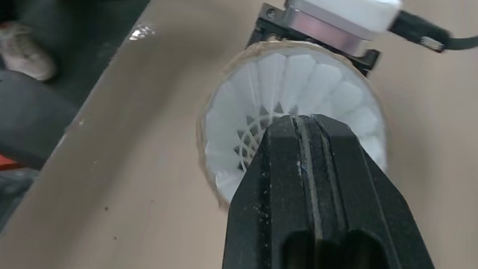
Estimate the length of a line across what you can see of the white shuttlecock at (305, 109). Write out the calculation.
Real size ~ 6.4 cm
Opposite edges: (197, 133), (373, 95)
Apparent size = sqrt((373 - 197)**2 + (133 - 95)**2) = 180 px
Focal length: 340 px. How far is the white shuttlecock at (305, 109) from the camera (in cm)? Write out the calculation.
Depth = focal length * real size / apparent size = 340 * 6.4 / 180 = 12.1 cm
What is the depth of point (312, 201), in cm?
6.1
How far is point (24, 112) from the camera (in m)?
0.372
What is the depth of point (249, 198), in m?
0.064
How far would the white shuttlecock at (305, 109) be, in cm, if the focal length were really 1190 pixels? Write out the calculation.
Depth = focal length * real size / apparent size = 1190 * 6.4 / 180 = 42.3 cm
